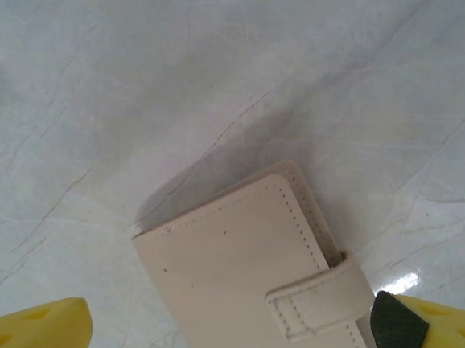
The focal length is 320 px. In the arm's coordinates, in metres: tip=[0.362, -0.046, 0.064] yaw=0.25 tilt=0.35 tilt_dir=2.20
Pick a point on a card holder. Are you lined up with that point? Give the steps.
Card holder: pixel (248, 281)
Spot straight below the gripper: (243, 274)
Gap right in the image ≈ 0.002 m
Gap up in the image ≈ -0.003 m
Image right, in the arm's axes = (cos(yaw), sin(yaw)) = (cos(0.25), sin(0.25)) = (0.969, 0.247)
Image up, in the arm's axes = (-sin(yaw), cos(yaw)) = (-0.247, 0.969)
Move = gap right × image right + gap up × image up = 0.002 × (0.969, 0.247) + (-0.003) × (-0.247, 0.969) = (0.003, -0.002) m
New position = tip + move = (0.362, -0.046) + (0.003, -0.002) = (0.365, -0.048) m
Length of the move = √(0.003² + (-0.002)²) = 0.004 m
Lined up (within 0.02 m)? 0.004 < 0.02, so yes
